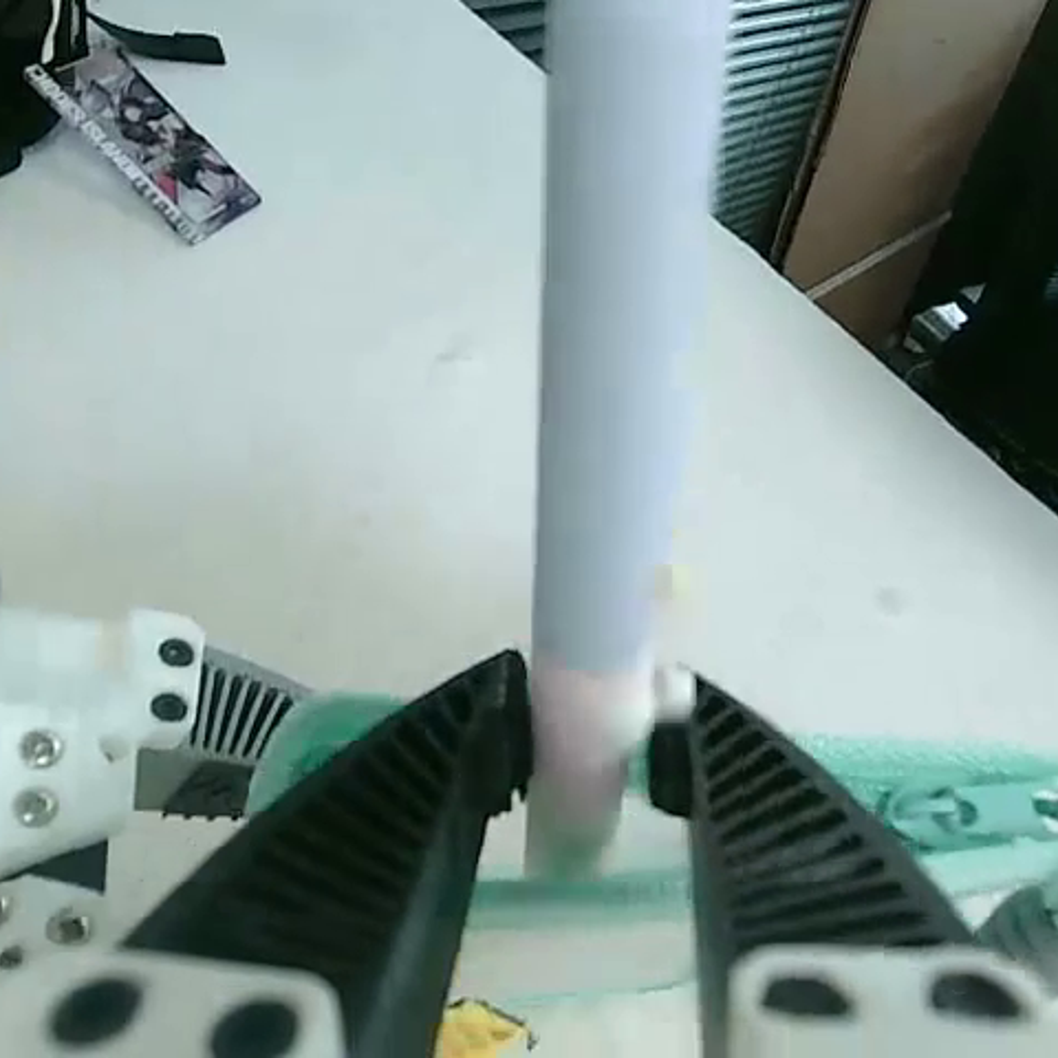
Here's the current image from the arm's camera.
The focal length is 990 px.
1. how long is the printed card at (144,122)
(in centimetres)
Approx. 10.1 cm.
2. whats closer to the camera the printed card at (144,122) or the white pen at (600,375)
The white pen.
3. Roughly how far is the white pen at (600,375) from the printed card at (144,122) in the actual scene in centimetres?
Approx. 48.4 cm.
